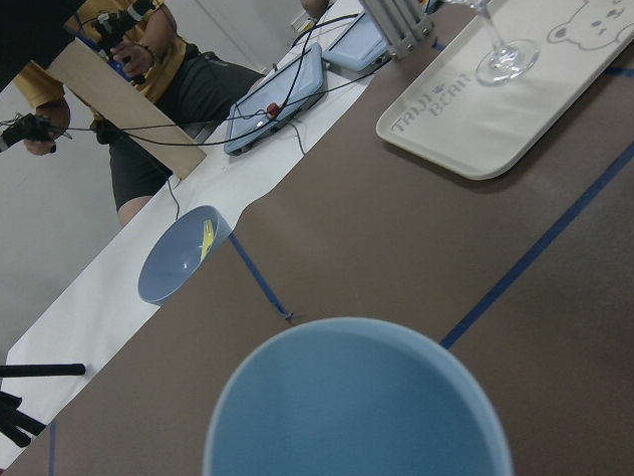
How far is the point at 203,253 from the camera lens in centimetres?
84.2

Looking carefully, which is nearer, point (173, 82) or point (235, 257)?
point (235, 257)

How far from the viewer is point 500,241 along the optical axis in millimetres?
404

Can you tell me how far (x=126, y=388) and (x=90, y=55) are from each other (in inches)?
30.49

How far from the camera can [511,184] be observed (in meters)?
0.431

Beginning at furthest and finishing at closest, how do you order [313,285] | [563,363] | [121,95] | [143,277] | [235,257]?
[121,95]
[143,277]
[235,257]
[313,285]
[563,363]

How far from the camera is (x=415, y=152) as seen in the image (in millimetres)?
523

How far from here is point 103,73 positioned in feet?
3.503

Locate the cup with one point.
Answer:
(357, 409)

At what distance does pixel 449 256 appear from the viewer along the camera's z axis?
428 millimetres

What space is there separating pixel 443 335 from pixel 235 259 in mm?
349

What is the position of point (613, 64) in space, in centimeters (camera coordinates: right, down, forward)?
(27.9, -16.3, 43.8)

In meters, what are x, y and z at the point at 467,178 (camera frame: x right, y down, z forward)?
(0.148, -0.058, 0.457)

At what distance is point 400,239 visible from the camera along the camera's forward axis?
18.81 inches

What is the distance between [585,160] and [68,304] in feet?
4.085

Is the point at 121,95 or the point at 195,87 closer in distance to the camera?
the point at 121,95

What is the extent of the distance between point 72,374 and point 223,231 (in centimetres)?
48.1

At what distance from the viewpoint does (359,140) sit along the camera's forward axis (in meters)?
0.630
